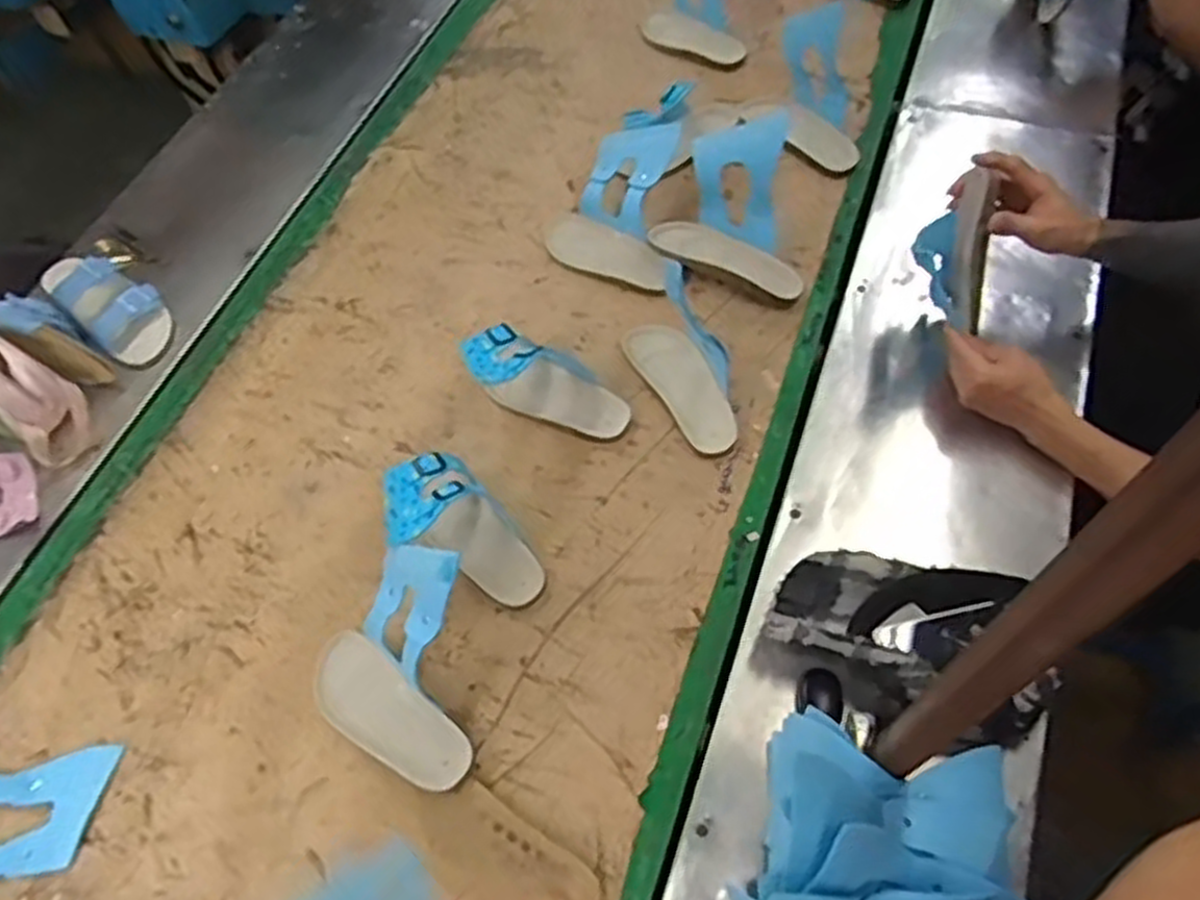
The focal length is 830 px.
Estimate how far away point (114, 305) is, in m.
1.14
